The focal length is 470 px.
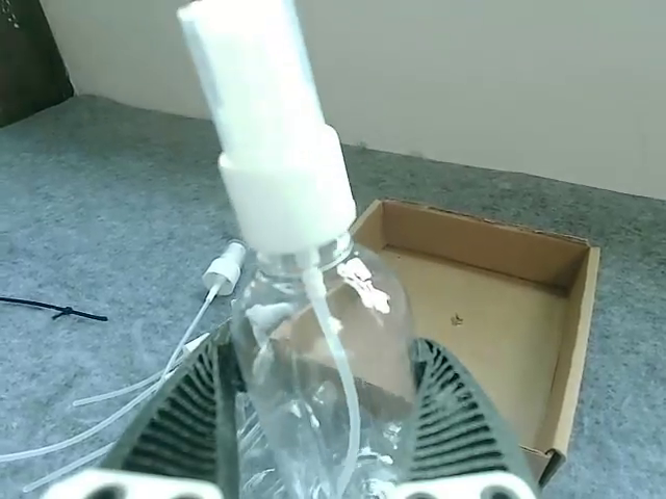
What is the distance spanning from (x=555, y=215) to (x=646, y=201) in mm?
84

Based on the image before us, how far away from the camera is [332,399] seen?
10.6cm

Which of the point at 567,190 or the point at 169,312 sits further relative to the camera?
the point at 567,190

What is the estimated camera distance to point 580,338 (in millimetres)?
236

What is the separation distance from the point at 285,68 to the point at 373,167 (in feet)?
1.32

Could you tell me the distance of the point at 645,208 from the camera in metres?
0.39

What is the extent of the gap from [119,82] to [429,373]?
665 millimetres

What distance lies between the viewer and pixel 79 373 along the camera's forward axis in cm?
28.7

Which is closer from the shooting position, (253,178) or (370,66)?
(253,178)

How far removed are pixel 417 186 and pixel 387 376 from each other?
0.35 m

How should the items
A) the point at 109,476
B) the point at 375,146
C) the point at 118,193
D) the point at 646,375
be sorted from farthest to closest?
the point at 375,146, the point at 118,193, the point at 646,375, the point at 109,476

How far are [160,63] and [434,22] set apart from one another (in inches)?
13.74

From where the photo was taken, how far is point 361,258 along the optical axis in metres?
0.10

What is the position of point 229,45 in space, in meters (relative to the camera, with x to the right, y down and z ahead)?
(-0.018, -0.031, 0.072)

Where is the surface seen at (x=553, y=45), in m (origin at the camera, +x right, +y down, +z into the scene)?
(0.167, -0.165, 0.378)

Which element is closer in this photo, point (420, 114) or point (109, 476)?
point (109, 476)

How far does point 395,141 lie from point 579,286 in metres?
0.26

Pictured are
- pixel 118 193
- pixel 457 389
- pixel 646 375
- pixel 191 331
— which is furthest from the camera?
pixel 118 193

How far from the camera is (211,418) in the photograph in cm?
9.3

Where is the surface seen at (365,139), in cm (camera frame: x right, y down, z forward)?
(2.3, -11.9, 50.4)

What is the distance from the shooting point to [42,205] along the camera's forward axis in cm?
44.7

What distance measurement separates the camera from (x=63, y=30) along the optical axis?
62.1cm

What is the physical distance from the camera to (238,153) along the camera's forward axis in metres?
0.08
